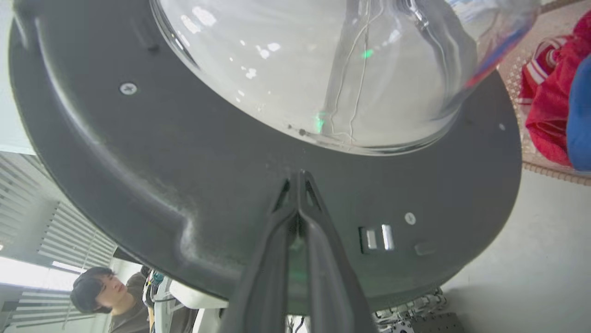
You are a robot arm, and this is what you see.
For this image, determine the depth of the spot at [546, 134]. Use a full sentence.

From the look of it, the spot at [546, 134] is 12.4 inches from the camera.

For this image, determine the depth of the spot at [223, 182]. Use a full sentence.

From the look of it, the spot at [223, 182] is 4.9 inches from the camera.

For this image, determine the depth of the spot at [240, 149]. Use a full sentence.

From the look of it, the spot at [240, 149] is 5.4 inches from the camera.

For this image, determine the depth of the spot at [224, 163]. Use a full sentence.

From the look of it, the spot at [224, 163] is 5.2 inches from the camera.

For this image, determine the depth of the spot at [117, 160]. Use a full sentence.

From the look of it, the spot at [117, 160] is 4.4 inches from the camera.

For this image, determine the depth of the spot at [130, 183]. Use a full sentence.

From the look of it, the spot at [130, 183] is 4.4 inches from the camera.

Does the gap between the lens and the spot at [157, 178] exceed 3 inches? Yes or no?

yes

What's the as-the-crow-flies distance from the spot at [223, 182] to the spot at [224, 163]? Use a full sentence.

Between the spot at [223, 182] and the spot at [224, 163], the distance is 0.5 inches.

